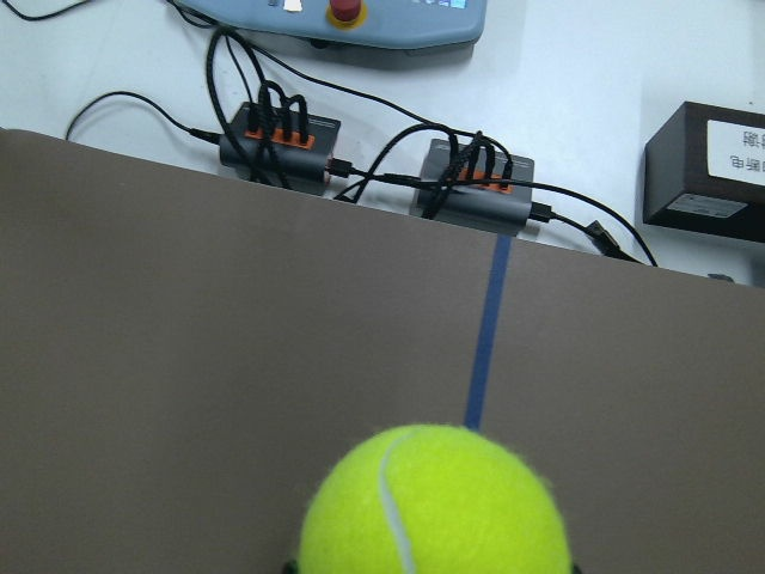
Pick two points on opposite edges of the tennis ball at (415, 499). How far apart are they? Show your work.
Physical size ≈ 6.3 cm
Edge pixels: (314, 499), (551, 499)
Apparent size = 551 − 314 = 237 px
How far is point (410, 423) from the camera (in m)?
0.34
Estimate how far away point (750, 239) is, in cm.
47.6
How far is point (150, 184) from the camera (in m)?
0.38
